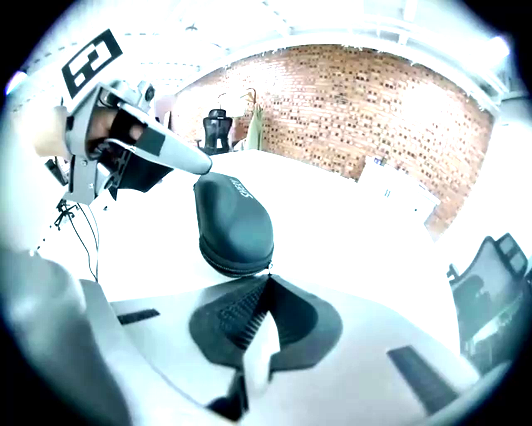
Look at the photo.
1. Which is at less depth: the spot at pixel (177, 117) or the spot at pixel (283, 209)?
spot at pixel (283, 209)
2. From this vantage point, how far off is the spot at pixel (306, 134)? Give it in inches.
68
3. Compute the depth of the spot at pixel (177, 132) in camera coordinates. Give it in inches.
161
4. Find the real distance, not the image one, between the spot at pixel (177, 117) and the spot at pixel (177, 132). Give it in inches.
25
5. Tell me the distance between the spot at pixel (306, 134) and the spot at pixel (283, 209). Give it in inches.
79
